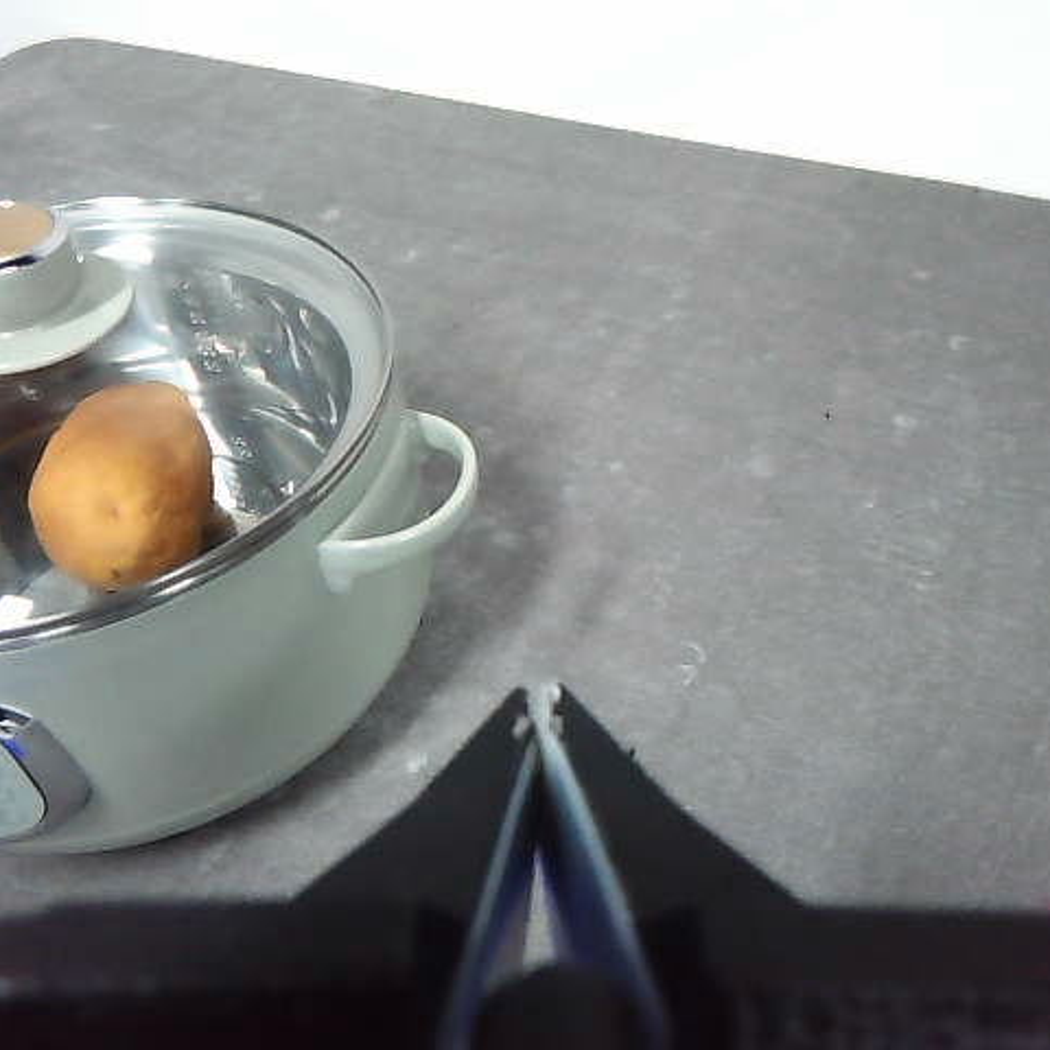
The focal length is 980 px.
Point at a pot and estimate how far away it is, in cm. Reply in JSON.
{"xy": [20, 709], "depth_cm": 28.1}
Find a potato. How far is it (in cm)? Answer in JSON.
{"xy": [121, 482], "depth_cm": 36.1}
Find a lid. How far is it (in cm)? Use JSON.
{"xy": [248, 316], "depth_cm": 42.1}
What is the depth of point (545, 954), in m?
0.339
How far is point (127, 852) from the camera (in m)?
0.369
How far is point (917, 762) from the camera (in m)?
0.389
